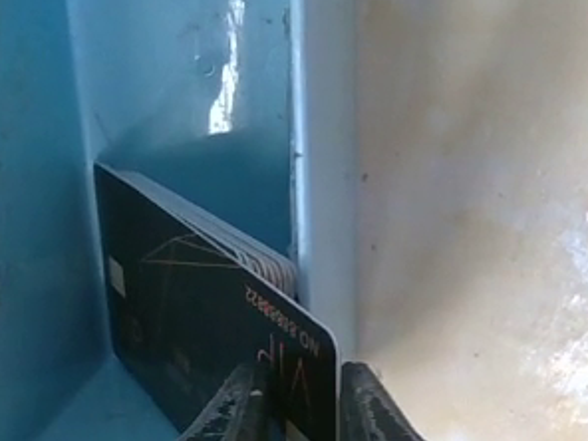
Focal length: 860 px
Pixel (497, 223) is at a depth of 20.9 centimetres.
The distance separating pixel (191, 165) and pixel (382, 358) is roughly 7.1 centimetres.
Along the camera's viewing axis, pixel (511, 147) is 20.2 centimetres out.
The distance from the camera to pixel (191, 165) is 22.2 centimetres.
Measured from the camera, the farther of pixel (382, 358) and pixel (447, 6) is pixel (382, 358).
